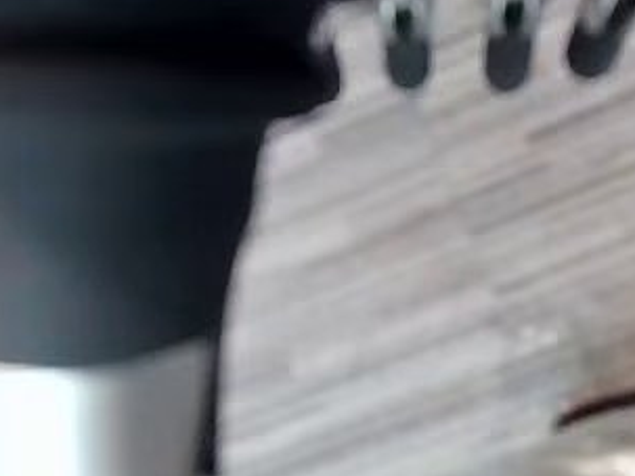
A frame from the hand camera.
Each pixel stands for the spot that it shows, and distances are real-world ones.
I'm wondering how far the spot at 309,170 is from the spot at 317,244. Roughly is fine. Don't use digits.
Three inches.
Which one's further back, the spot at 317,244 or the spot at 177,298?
The spot at 317,244.
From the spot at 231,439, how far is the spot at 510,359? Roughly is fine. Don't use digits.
Eleven inches.
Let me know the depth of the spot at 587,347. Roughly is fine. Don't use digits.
Twenty-one inches.
